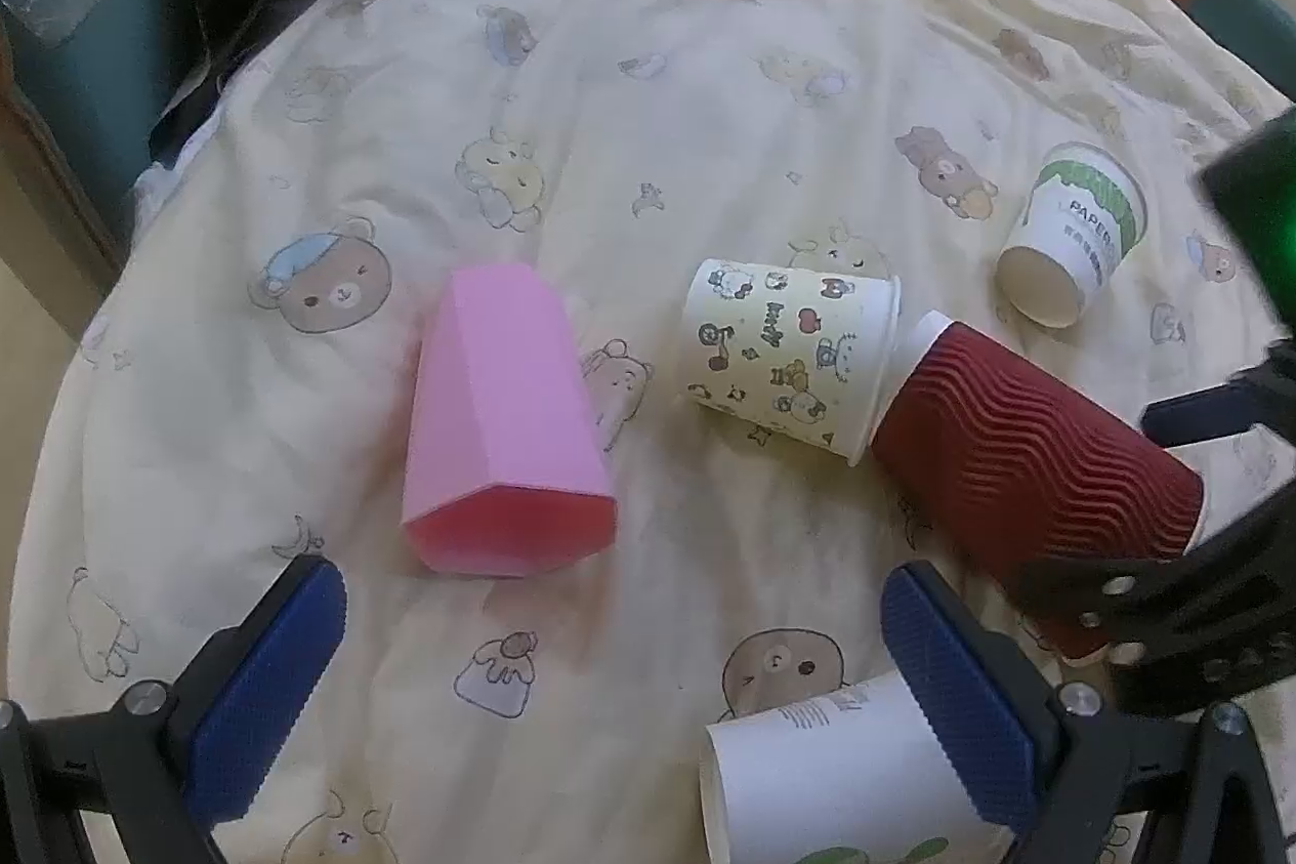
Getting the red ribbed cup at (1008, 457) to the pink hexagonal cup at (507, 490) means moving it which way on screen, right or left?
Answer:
left
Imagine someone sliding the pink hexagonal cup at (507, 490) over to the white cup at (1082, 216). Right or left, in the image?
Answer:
right
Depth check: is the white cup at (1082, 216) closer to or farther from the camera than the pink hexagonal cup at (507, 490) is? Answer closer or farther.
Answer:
farther
